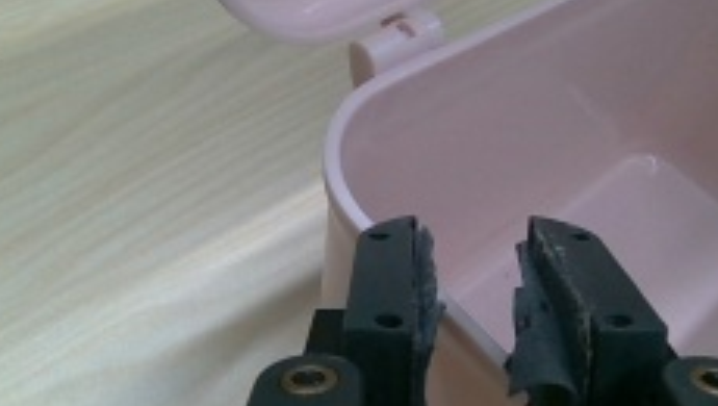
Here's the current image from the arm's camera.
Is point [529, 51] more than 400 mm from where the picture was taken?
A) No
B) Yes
A) No
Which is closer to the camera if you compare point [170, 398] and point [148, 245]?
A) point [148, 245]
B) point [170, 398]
B) point [170, 398]
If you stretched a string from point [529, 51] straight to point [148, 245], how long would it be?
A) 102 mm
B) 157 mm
B) 157 mm
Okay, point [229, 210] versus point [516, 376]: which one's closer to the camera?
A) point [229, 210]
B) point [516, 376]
B) point [516, 376]
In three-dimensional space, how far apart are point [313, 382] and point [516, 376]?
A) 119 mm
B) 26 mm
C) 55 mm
B) 26 mm
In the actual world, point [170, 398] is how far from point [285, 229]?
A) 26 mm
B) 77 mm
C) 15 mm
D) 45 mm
B) 77 mm
